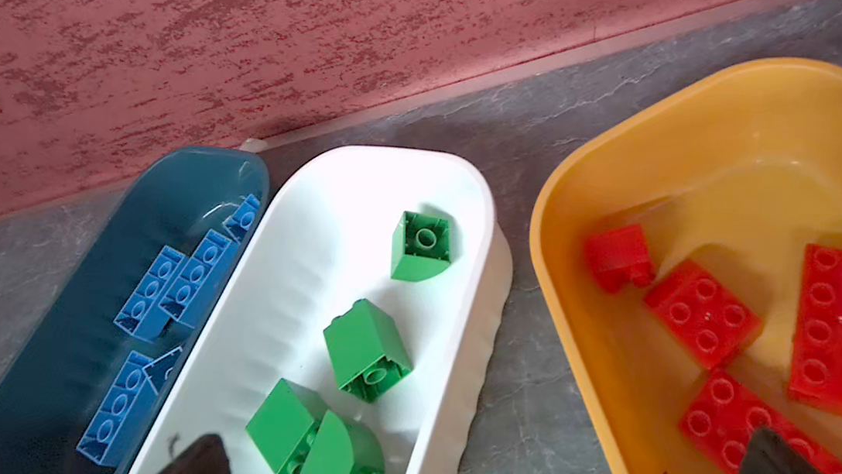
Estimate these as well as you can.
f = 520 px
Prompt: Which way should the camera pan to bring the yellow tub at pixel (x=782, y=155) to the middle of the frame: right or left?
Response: right

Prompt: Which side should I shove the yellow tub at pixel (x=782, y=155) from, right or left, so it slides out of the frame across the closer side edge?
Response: left

